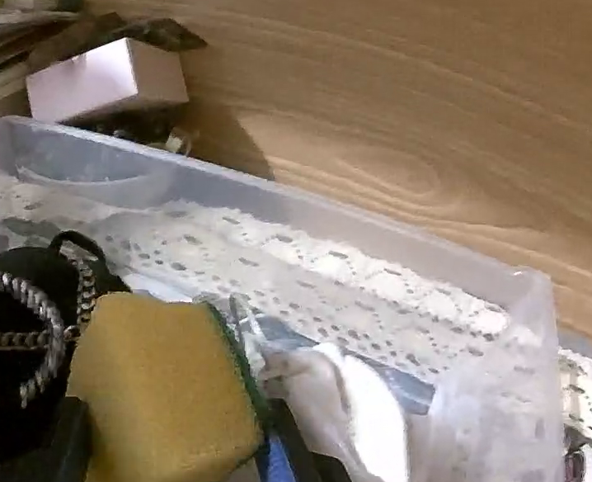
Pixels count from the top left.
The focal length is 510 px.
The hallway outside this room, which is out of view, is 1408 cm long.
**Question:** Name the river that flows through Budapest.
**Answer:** The Danube flows through Budapest.

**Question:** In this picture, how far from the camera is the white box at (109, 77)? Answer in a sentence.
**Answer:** The camera is 0.248 m from the white box at (109, 77).

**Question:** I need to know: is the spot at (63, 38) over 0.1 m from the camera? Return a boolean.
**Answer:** true

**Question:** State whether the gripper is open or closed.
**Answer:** Partly open, around a sponge

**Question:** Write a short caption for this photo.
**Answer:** Sponge held over a cluttered plastic bin

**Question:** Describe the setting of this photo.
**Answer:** A translucent plastic bin of mixed items sits on white lace-patterned material beside a wood-grain surface.

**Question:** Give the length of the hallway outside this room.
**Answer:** 1408 cm

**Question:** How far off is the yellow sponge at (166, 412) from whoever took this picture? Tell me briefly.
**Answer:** Close to 0.094 m.

